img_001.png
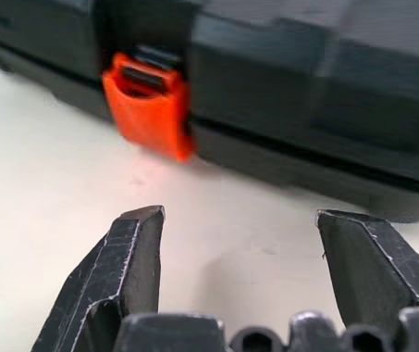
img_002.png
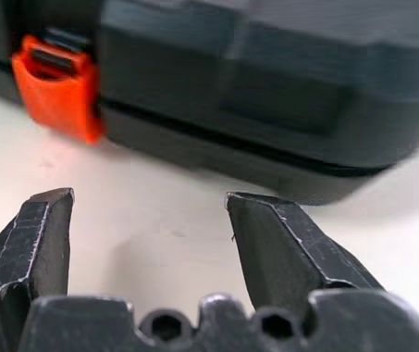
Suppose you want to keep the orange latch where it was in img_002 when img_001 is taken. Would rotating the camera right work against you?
No.
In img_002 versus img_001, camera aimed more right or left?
Right.
